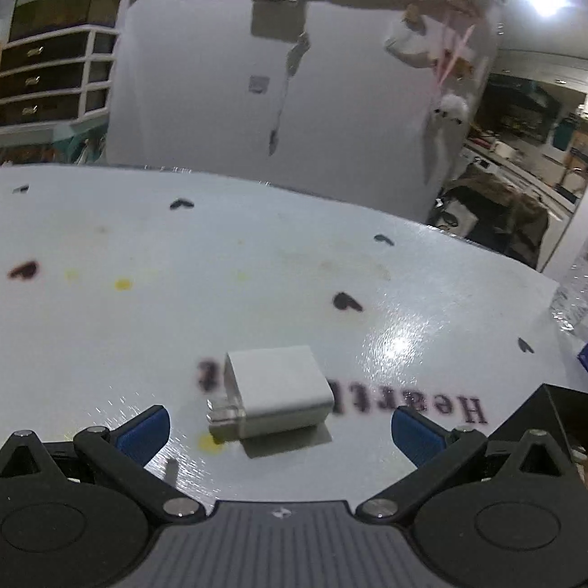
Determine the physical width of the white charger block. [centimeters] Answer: 4.9
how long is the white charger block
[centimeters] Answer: 6.9
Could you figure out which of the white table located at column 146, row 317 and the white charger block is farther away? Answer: white table
